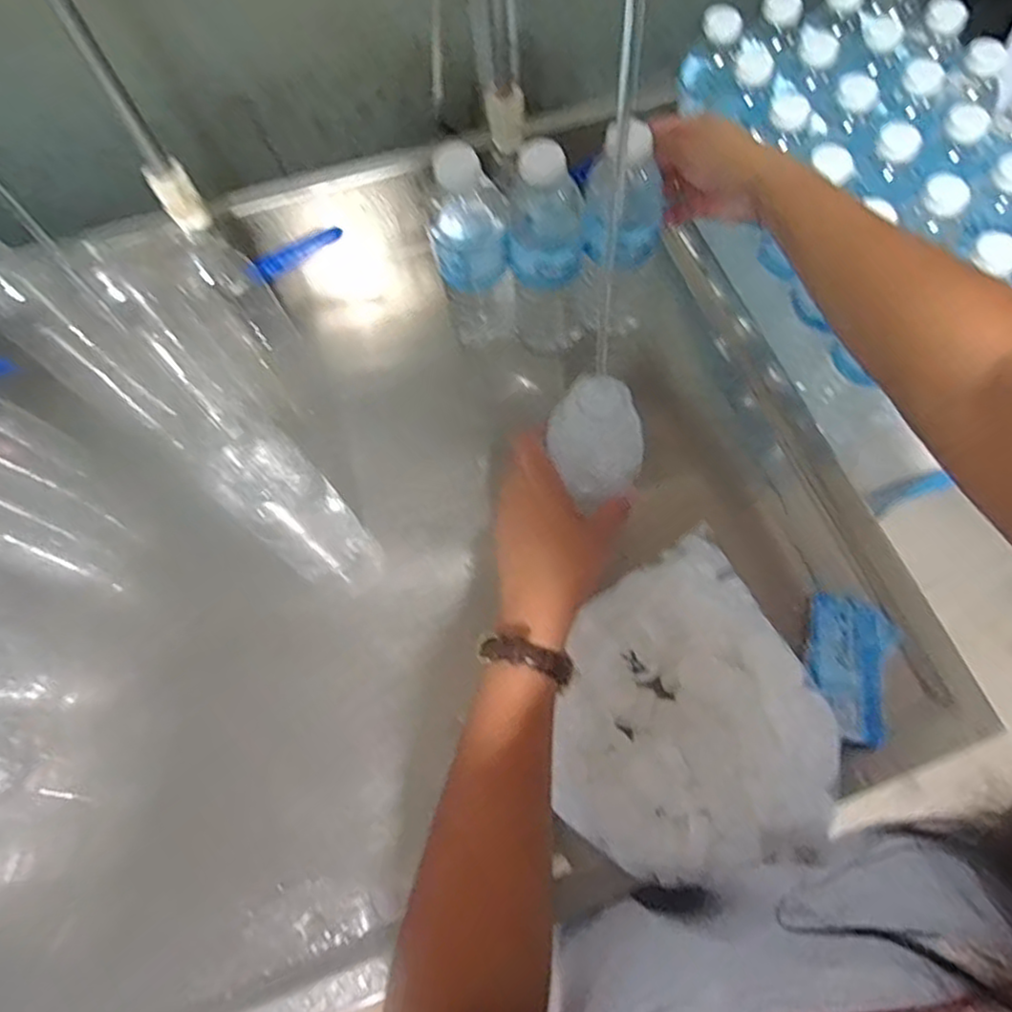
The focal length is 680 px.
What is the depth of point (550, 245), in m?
0.528
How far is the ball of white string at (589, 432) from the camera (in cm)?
41.7
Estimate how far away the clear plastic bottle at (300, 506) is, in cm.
48.3
